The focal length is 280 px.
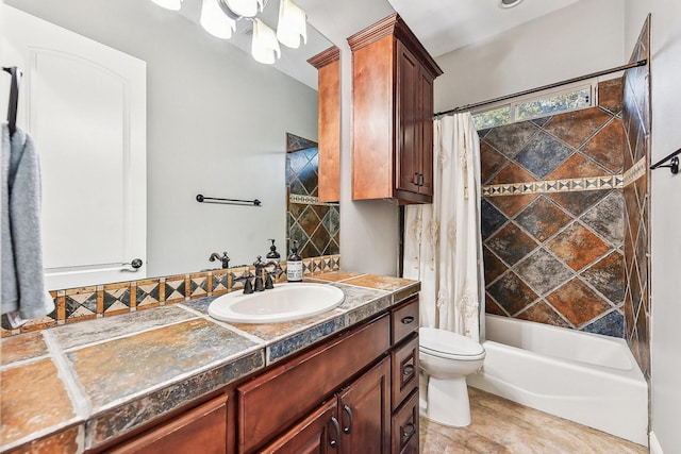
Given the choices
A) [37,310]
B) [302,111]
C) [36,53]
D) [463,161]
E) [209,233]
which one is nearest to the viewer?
[37,310]

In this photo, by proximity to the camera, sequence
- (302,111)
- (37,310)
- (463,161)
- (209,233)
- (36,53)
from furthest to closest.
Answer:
(463,161), (302,111), (209,233), (36,53), (37,310)

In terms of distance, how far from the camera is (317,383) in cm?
76

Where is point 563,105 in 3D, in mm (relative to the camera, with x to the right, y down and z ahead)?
(1757, -956, 2205)

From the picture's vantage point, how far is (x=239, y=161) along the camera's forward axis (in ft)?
3.81

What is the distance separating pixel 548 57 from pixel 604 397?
2402mm

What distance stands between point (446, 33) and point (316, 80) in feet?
5.55

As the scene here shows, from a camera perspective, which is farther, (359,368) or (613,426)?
(613,426)

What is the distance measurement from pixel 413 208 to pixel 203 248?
161 centimetres

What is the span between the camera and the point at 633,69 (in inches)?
67.5

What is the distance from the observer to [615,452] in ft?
4.70

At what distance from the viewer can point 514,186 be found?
7.80 feet

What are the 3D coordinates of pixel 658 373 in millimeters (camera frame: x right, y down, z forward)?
(1511, 698, 1331)

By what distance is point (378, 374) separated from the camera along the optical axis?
1.02 metres

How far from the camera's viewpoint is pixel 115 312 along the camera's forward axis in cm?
83

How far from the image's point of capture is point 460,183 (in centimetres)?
201

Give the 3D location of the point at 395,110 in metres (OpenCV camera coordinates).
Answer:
(0.29, -0.62, 1.49)

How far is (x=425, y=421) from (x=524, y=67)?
9.17 ft

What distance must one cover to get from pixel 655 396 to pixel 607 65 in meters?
2.14

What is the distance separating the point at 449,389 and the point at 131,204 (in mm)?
1848

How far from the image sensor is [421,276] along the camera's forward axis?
214cm

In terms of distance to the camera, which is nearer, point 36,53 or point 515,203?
point 36,53

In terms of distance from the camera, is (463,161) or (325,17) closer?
(325,17)
